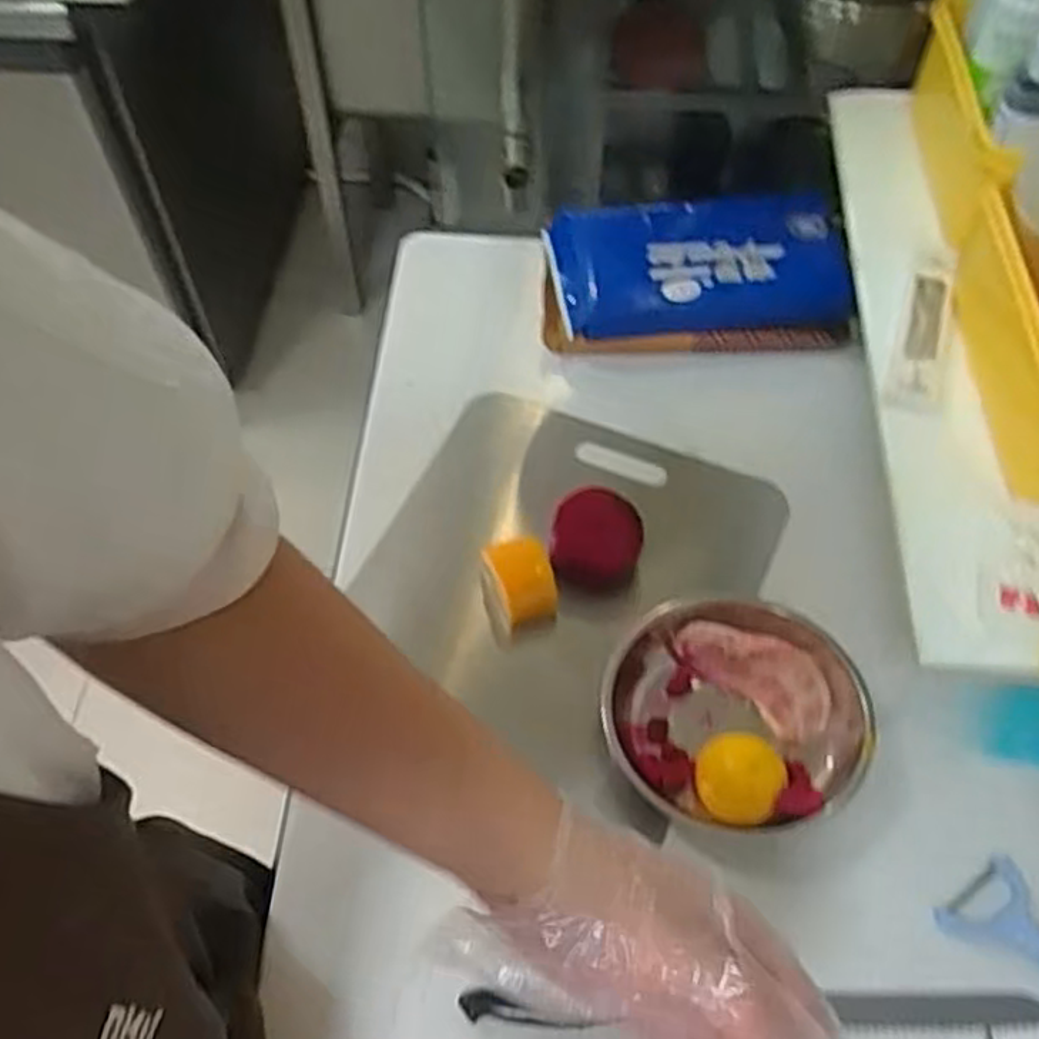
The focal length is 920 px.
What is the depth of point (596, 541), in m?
0.709
